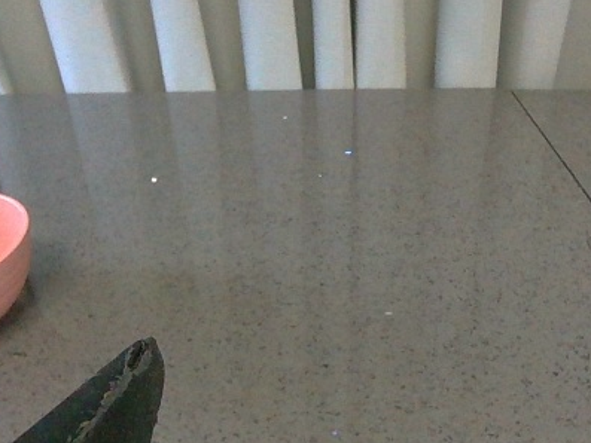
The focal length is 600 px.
The depth of the spot at (198, 64) exceeds that of the spot at (423, 430) by 457mm.
The spot at (67, 302) appears at a camera distance of 380mm.
The spot at (335, 287) has a depth from the camera of 377mm.
The distance separating the spot at (335, 287) and the spot at (493, 347) is roughly 104mm.
The camera sees the spot at (493, 347) at a depth of 321mm.
